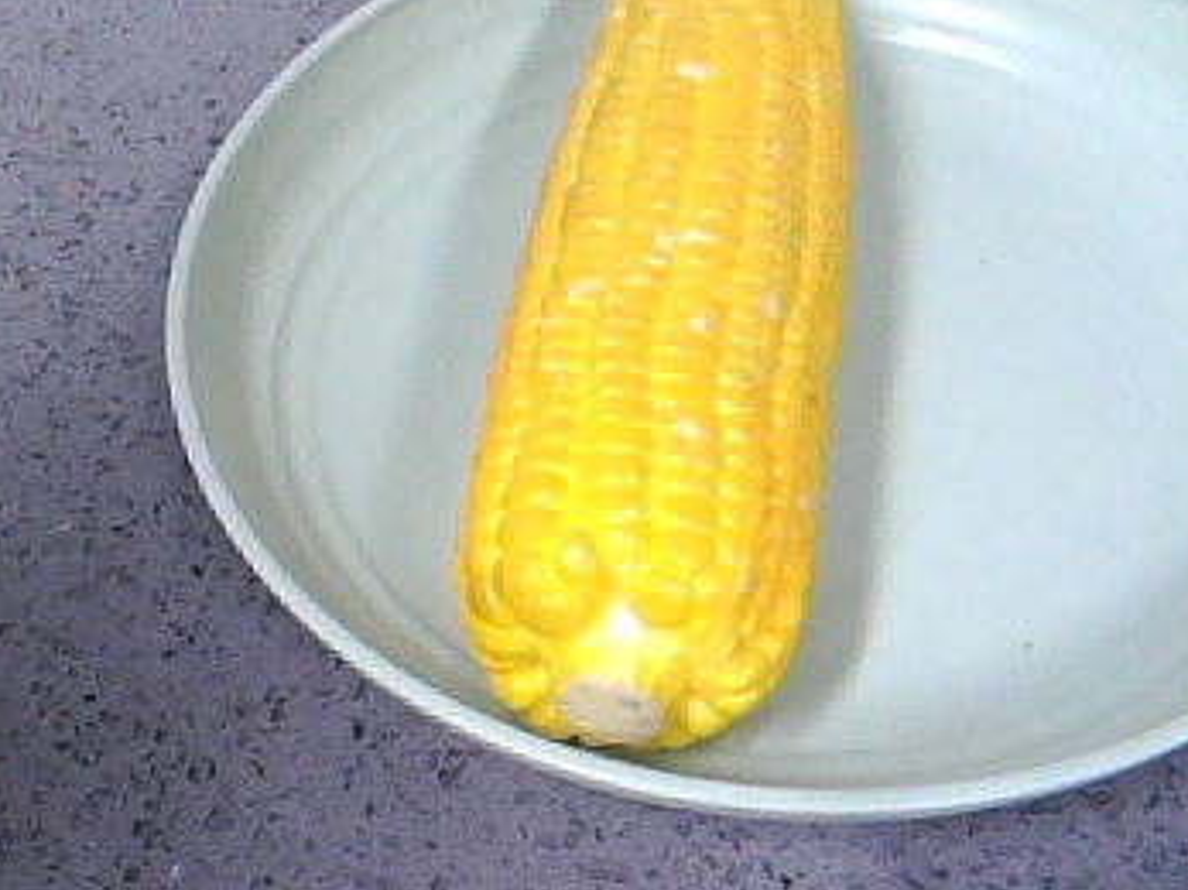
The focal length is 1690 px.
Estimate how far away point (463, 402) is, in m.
0.276
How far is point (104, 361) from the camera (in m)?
0.295
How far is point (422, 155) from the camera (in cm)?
30.5
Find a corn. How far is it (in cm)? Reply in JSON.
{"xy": [638, 545], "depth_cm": 21.2}
